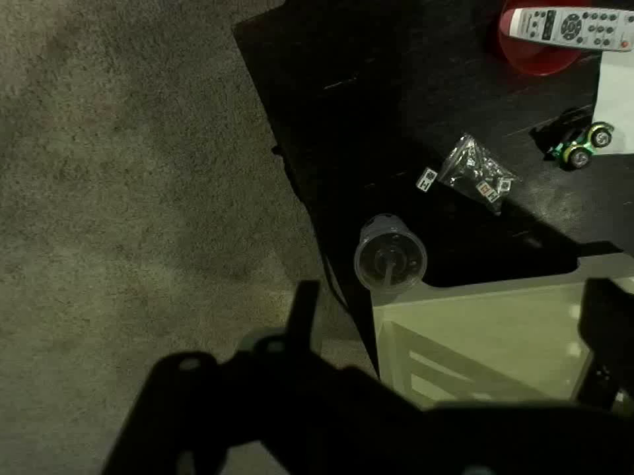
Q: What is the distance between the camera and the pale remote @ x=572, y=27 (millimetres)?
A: approximately 609 mm
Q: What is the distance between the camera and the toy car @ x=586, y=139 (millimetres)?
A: approximately 665 mm
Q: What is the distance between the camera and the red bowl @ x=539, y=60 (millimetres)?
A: approximately 657 mm
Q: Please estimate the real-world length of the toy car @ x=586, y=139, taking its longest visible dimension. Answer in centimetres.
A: approximately 7.7 cm
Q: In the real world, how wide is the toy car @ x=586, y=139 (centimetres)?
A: approximately 4.8 cm
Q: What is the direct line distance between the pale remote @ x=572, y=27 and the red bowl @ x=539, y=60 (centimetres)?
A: approximately 5.8 cm
